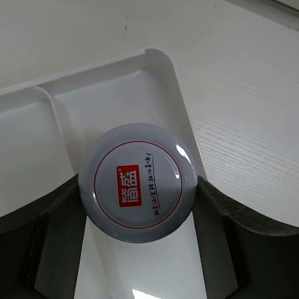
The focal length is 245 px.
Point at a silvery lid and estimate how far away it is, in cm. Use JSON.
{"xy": [137, 182], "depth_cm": 12.2}
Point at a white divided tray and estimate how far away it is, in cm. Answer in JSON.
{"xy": [166, 87], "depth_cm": 22.2}
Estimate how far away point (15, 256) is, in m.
0.065
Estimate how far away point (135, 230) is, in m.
0.123
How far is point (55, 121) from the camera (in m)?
0.217
